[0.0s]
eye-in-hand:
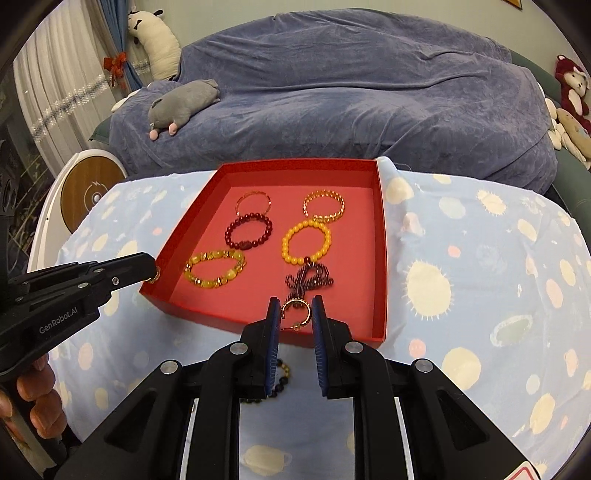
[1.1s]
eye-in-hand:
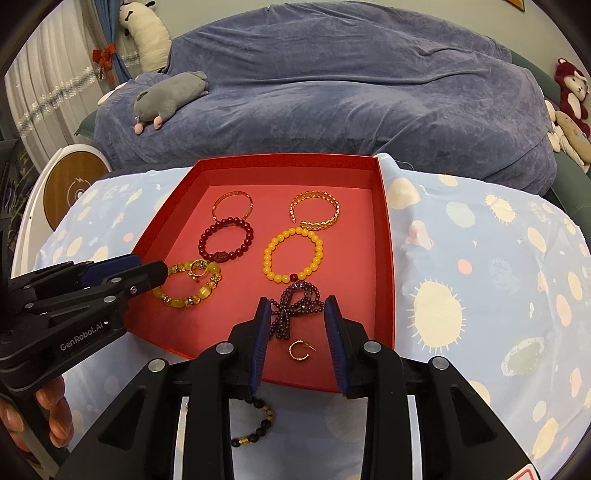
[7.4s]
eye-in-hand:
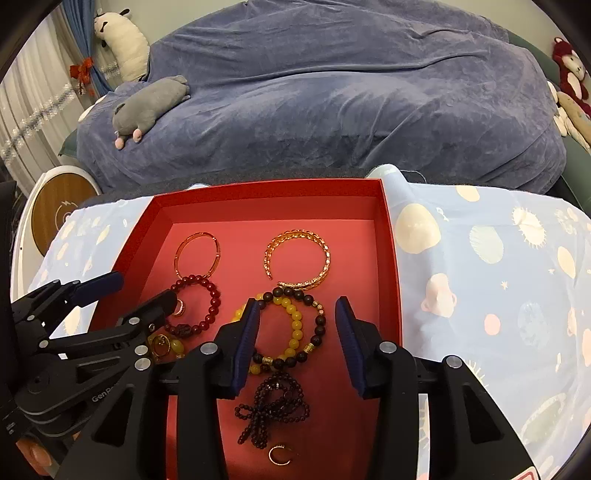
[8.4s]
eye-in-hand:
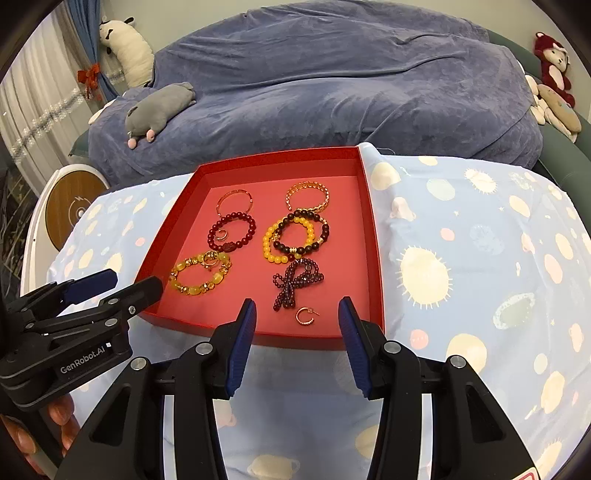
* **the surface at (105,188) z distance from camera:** 895 millimeters
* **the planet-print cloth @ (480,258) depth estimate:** 201 millimeters
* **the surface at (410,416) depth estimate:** 44 millimeters
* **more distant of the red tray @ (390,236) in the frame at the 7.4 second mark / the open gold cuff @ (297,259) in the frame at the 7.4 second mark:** The open gold cuff
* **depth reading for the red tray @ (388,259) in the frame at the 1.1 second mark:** 165 millimeters
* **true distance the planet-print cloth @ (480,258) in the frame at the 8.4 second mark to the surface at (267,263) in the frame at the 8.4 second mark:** 248 millimeters
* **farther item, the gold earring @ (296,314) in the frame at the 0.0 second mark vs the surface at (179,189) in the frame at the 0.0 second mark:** The surface at (179,189) in the frame at the 0.0 second mark
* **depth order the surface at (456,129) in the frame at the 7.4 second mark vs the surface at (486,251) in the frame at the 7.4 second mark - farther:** The surface at (456,129) in the frame at the 7.4 second mark
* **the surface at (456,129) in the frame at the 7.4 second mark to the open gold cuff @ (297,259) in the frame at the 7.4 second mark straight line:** 666 millimeters
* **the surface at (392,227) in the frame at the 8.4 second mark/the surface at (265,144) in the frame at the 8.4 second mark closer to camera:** The surface at (392,227) in the frame at the 8.4 second mark
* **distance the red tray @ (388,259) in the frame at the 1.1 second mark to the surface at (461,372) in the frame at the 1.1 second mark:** 124 millimeters
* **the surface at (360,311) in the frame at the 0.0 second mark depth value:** 210 millimeters
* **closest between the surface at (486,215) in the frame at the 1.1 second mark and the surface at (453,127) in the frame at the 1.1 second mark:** The surface at (486,215) in the frame at the 1.1 second mark
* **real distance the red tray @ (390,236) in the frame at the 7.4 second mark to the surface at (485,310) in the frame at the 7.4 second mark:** 116 millimeters
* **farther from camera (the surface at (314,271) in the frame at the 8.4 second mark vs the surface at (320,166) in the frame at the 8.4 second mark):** The surface at (320,166) in the frame at the 8.4 second mark
